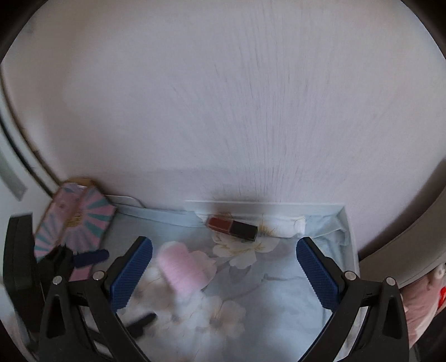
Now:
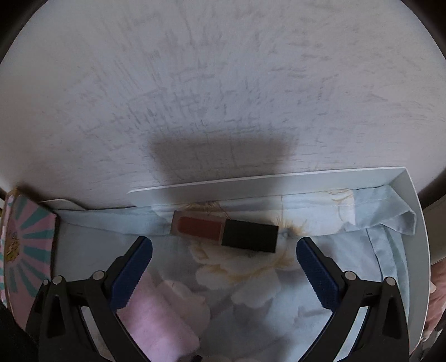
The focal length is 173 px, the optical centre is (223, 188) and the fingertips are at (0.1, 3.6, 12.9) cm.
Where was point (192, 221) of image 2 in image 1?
[216, 220]
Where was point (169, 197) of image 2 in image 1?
[206, 207]
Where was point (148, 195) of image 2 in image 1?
[194, 204]
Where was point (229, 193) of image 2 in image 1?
[236, 209]
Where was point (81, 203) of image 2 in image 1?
[142, 203]
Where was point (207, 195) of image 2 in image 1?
[225, 209]
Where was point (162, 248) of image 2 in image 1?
[196, 233]
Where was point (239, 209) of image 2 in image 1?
[240, 218]
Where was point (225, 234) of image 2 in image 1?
[231, 229]
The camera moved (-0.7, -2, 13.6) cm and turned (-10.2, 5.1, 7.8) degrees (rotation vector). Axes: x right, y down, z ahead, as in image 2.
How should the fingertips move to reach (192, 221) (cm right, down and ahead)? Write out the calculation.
In image 1: (216, 220)
Lens distortion: small
Without the rotation = (216, 220) rotated by (10.2, -5.1, -7.8) degrees = (203, 191)
Shift in y = 191 - 221 = -30 px
Pixels from centre = 191 - 188 = 3 px
Depth = (focal length * move down - pixels from centre * move ahead) / shift = (173 * (-2) - 3 * 13.6) / (-30) = (-346 - 40.8) / (-30) = -386.8 / (-30) = 12.9 cm
Right of the camera = (x - centre x) * depth / focal length = (192 - 223) * 12.9 / 173 = -2.3 cm
Down from the camera = (y - centre y) * depth / focal length = (221 - 188) * 12.9 / 173 = 2.5 cm
Offset = (right, down, depth) - fingertips = (-2.3, 2.5, 12.9) - (0.1, 3.6, 12.9) = (-2.4, -1.1, 0.0) cm
If I closed now, would that point be between the fingertips? maybe
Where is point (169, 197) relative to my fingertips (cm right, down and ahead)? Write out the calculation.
In image 1: (206, 207)
Lens distortion: too large to triangulate
Depth by eye ≈ 14.2 cm
Right of the camera ≈ -4.6 cm
Down from the camera ≈ 0.8 cm
Offset = (right, down, depth) - fingertips = (-4.6, 0.8, 14.2) - (0.1, 3.6, 12.9) = (-4.7, -2.8, 1.3) cm
If I closed now, would that point be between the fingertips? no
